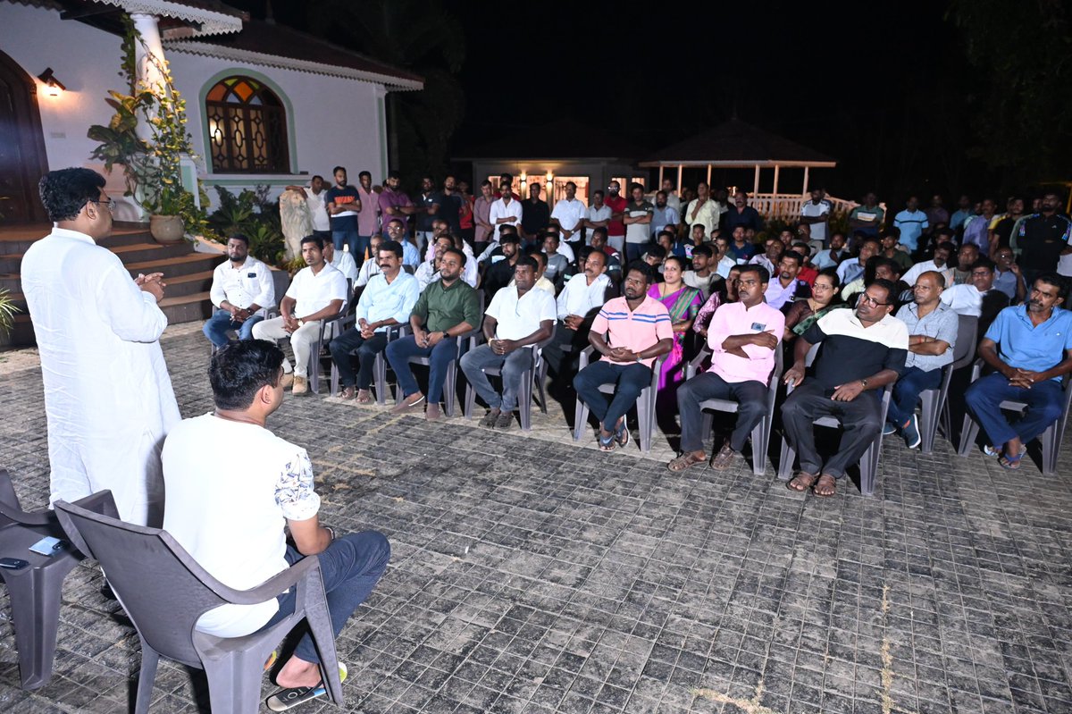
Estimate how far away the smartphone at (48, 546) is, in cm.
278.9
